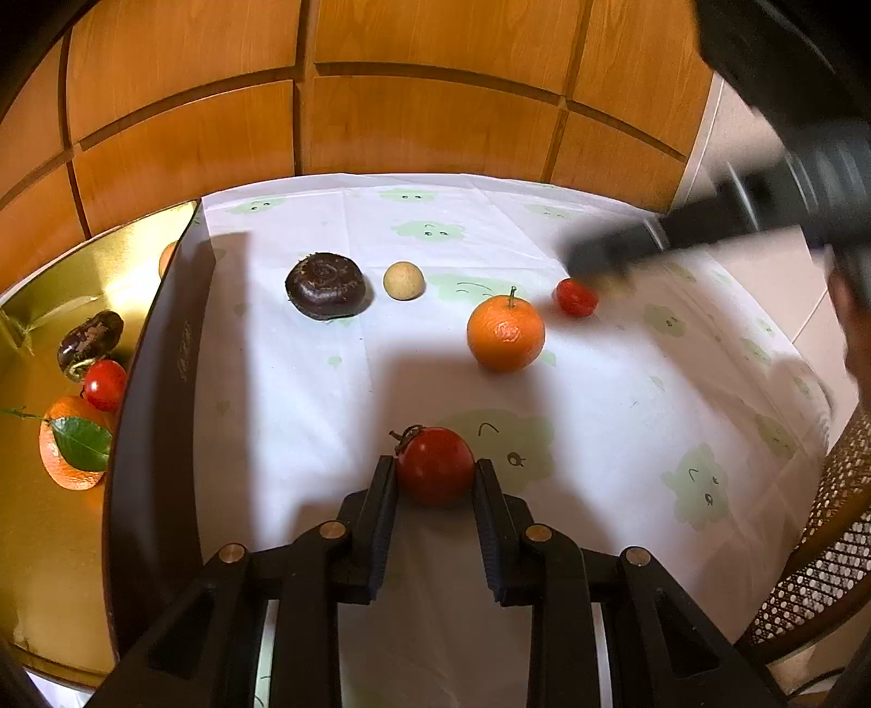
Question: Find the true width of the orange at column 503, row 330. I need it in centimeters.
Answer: 4 cm

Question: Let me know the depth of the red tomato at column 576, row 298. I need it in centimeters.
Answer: 21 cm

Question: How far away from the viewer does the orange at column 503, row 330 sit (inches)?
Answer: 6 in

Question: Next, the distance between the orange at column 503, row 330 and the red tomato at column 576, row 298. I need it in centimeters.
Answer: 9 cm

